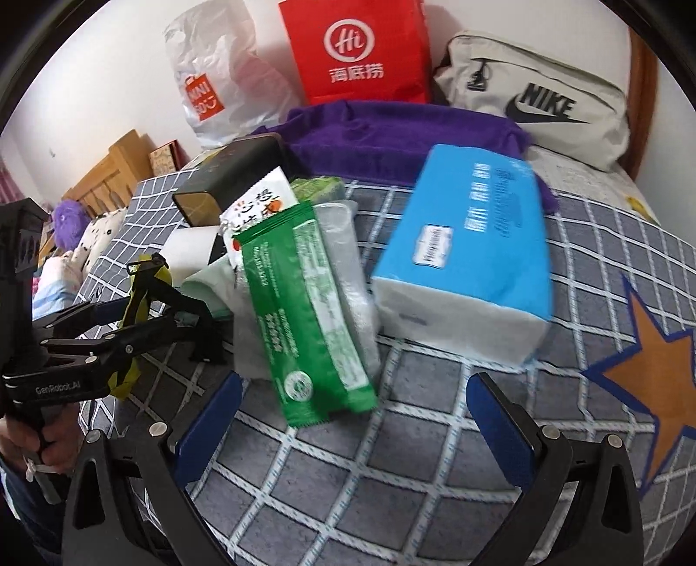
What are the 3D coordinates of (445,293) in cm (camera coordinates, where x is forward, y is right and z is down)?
(11.0, 3.9, -0.1)

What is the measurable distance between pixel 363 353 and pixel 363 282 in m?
0.04

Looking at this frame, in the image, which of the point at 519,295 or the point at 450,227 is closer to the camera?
the point at 519,295

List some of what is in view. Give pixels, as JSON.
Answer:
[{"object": "orange star", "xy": [653, 383]}]

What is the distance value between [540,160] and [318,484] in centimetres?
42.6

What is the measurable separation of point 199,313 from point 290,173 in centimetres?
21.1

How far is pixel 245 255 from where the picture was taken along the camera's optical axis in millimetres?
162

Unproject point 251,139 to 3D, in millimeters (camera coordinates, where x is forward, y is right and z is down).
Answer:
(259, -120, -184)

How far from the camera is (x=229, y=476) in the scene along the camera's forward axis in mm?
122

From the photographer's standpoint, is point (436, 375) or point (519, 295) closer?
point (519, 295)

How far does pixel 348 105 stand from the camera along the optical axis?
0.38 m

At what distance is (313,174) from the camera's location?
0.942ft

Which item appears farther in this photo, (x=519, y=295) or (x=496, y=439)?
(x=519, y=295)

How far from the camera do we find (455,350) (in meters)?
0.14

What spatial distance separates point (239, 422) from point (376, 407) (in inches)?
3.36

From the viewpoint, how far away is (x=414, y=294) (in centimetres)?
11.9

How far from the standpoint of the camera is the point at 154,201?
14.41 inches

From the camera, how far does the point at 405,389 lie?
0.14m
